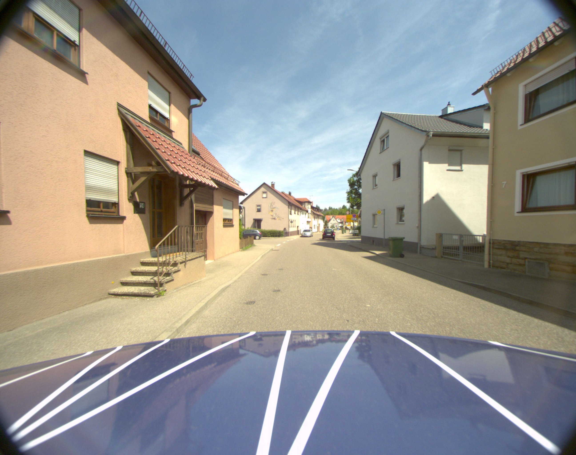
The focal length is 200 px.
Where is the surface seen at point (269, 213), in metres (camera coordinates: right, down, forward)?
(-3.50, -2.88, 36.33)

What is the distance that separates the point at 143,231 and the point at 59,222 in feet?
5.52

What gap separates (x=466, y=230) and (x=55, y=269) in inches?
628

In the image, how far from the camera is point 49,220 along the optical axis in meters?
3.27

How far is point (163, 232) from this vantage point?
20.1ft

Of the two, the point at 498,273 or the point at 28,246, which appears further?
the point at 498,273

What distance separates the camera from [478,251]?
34.1 ft

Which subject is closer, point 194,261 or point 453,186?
point 194,261

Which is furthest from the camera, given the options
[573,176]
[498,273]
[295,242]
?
[295,242]

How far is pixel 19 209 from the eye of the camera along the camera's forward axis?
9.60 feet

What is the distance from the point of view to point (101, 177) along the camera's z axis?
4.14 metres

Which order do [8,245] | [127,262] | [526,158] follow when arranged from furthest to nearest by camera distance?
[526,158]
[127,262]
[8,245]

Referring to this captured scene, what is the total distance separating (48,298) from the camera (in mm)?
3197

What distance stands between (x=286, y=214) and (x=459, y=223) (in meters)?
26.5

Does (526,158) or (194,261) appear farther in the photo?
(526,158)

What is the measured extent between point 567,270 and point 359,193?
1760 cm

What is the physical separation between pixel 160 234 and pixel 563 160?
37.9ft

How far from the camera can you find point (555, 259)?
564cm

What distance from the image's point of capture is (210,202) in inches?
340

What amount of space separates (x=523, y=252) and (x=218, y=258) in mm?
11191

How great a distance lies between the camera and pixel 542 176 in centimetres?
607

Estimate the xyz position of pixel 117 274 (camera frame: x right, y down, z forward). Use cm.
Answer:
(-370, 96, 437)

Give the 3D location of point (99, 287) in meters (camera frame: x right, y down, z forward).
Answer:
(-3.74, 1.13, 3.98)
